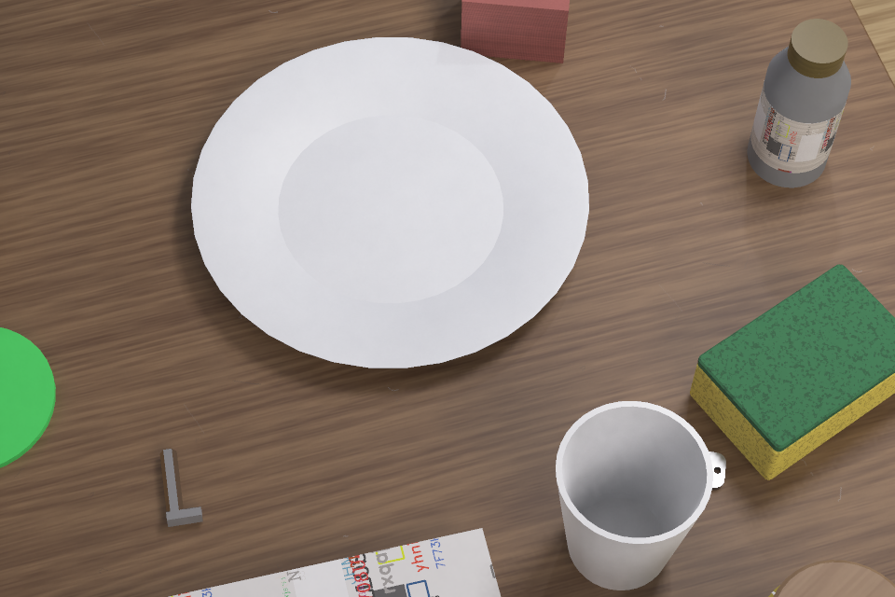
What's the camera's distance to the cup located at (630, 491)?
Answer: 97.2 cm
Report the depth value at the hex key located at (175, 492).
Answer: 97.3 cm
How far is the bottle located at (801, 105) from where the picture was taken?
Answer: 102.0 cm
